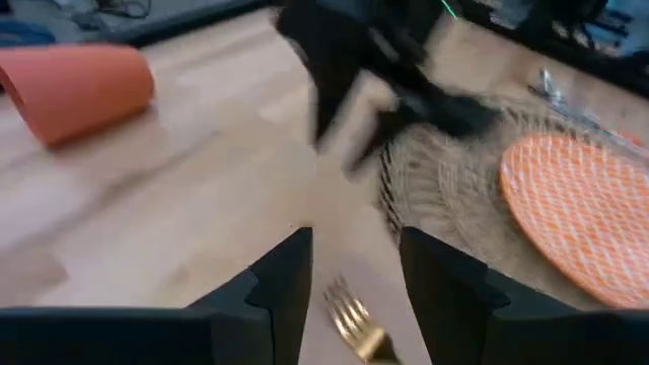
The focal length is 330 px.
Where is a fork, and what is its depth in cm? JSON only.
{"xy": [366, 336], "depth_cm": 23.1}
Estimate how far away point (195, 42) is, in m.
0.454
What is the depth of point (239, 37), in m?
0.482
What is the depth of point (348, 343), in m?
0.226
